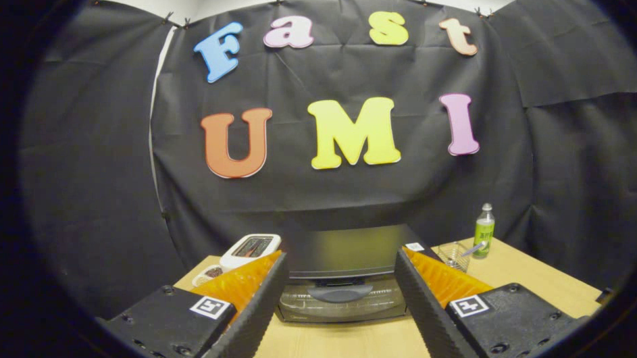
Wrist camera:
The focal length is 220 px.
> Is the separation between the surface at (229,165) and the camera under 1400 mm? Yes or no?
yes
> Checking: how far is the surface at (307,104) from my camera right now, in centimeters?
~80.1 cm
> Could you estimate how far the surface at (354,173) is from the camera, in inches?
~30.8 in
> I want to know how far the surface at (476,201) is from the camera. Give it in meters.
~0.752 m
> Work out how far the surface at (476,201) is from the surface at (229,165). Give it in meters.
~1.014 m
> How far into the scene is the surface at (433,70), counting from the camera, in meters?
~0.757 m
